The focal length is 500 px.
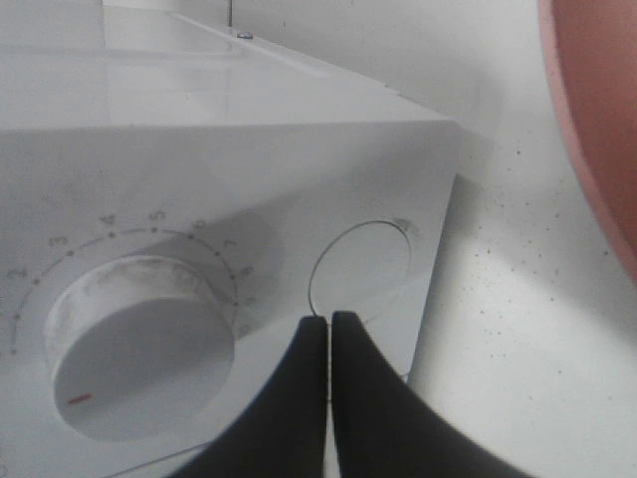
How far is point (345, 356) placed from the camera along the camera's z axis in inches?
3.75

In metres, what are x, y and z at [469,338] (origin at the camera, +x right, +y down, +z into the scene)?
(0.051, 0.040, 0.169)

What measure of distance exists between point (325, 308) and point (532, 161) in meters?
0.072

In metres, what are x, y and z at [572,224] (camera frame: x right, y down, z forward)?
(0.068, 0.001, 0.134)

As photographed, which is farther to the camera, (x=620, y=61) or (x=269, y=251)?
(x=269, y=251)

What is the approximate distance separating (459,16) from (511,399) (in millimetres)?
122

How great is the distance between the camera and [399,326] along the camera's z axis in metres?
0.157

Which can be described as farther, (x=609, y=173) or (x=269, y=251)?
(x=269, y=251)

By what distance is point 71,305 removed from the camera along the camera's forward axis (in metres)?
0.096

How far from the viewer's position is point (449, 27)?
165mm

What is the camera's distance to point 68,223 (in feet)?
0.313

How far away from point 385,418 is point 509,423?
103 millimetres

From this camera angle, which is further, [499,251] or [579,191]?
[499,251]

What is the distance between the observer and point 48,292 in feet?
0.325

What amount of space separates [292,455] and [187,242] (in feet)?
0.188

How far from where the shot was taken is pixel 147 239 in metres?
0.104

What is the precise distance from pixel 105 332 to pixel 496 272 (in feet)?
0.377

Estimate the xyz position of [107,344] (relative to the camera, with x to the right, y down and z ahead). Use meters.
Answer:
(-0.039, 0.023, 0.093)

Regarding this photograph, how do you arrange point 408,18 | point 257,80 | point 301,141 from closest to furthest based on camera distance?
1. point 301,141
2. point 257,80
3. point 408,18

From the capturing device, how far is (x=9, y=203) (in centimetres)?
8.9

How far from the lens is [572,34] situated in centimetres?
9.6

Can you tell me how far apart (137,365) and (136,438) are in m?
0.019

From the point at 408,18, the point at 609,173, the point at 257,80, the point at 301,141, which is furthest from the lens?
the point at 408,18
